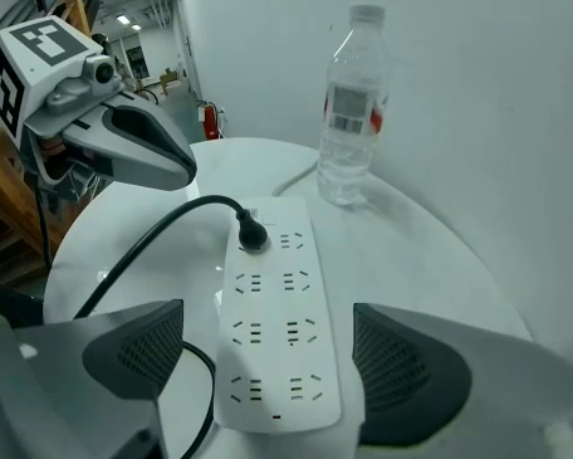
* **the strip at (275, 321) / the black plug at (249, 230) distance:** 8 centimeters
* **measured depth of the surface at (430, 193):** 25 centimeters
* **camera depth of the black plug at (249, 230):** 17 centimeters
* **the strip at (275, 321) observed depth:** 15 centimeters
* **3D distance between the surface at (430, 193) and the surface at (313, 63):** 36 centimeters
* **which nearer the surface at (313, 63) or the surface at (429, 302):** the surface at (429, 302)
